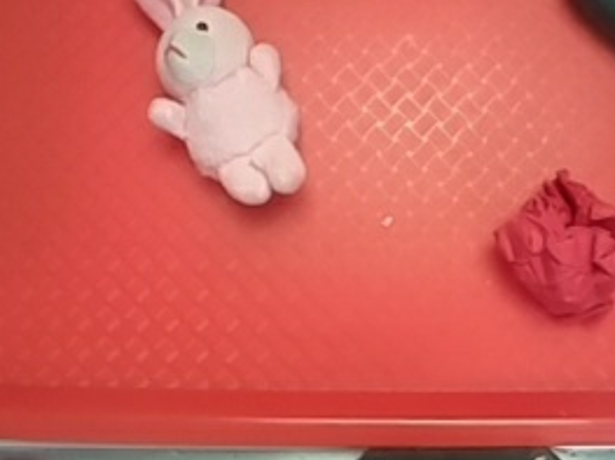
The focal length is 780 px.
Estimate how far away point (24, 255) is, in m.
0.298
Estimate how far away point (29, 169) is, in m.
0.300
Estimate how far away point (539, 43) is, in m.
0.307
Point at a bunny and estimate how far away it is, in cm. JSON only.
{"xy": [223, 82], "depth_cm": 27.3}
